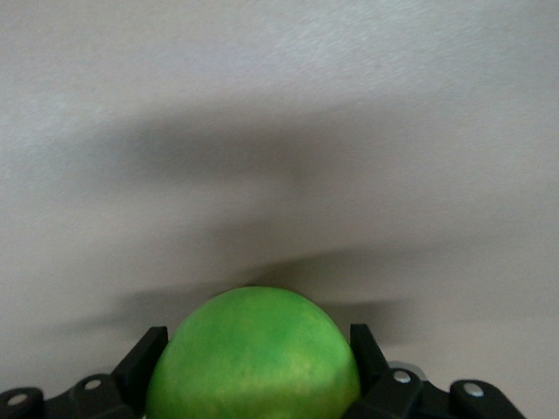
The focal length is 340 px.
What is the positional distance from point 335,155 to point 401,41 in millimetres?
47

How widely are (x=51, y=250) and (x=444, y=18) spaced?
0.630 feet

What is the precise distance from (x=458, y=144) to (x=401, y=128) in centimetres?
2.4

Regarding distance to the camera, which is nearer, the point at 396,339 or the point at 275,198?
the point at 275,198

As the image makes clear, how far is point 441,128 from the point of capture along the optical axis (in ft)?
0.428

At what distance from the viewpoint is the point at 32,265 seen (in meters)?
0.162

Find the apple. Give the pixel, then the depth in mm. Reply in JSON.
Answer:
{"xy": [254, 356], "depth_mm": 105}

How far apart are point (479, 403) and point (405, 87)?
10.5cm

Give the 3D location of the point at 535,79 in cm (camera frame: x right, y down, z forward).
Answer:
(9.3, -4.8, 12.3)

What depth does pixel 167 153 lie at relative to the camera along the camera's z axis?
5.50 inches

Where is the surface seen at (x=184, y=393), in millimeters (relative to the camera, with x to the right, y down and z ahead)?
(-29, 56, 102)

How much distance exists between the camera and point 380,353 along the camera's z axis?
12.3 centimetres

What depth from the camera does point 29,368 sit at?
0.186m

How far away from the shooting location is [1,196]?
151mm

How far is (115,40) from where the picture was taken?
0.126m

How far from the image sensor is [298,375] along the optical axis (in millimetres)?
104

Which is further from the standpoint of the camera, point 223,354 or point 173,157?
point 173,157
